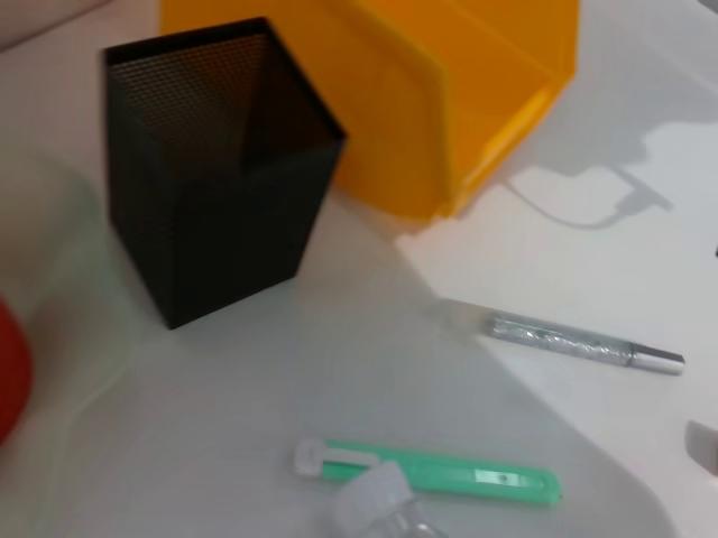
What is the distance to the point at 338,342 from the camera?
0.344m

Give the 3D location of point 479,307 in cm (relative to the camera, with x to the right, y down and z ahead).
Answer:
(7.1, 1.9, 37.7)

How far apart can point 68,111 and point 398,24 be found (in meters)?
0.208

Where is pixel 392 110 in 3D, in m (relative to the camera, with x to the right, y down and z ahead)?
(0.019, -0.076, 0.321)

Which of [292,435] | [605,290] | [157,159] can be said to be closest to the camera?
[157,159]

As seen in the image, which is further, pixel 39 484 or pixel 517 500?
pixel 517 500

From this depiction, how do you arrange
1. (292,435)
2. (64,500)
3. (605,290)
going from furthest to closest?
(605,290) → (292,435) → (64,500)

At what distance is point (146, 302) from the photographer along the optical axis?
32.9 cm

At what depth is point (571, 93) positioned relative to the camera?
0.500m

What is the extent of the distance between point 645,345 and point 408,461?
0.518 feet

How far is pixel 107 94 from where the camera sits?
0.260 m

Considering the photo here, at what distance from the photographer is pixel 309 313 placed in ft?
1.143

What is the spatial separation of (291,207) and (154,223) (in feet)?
0.182

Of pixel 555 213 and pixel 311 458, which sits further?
pixel 555 213

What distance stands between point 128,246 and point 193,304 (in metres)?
0.044

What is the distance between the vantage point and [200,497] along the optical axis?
0.290 m

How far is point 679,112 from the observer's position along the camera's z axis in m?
0.522

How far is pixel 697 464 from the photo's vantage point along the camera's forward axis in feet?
1.184

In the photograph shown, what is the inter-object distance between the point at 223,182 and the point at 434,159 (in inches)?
4.64

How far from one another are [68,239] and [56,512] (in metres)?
0.113

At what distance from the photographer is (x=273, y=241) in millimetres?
305

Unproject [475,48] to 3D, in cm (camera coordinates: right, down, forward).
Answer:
(7.5, -13.6, 41.8)
